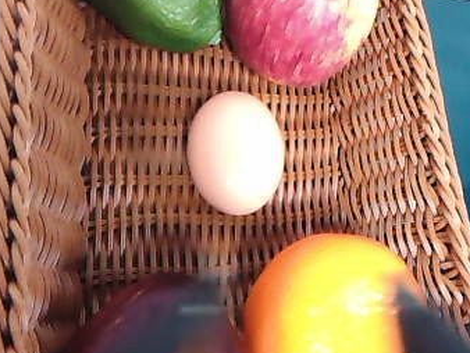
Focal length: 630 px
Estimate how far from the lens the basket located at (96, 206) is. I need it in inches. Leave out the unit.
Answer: 11.1
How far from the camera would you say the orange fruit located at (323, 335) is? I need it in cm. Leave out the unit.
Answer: 24.0
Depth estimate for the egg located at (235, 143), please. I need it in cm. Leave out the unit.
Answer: 27.7
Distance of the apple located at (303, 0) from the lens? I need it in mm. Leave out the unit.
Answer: 281
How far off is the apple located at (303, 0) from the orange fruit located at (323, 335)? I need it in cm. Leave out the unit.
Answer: 14.2
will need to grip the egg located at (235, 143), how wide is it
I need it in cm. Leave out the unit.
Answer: 4.3
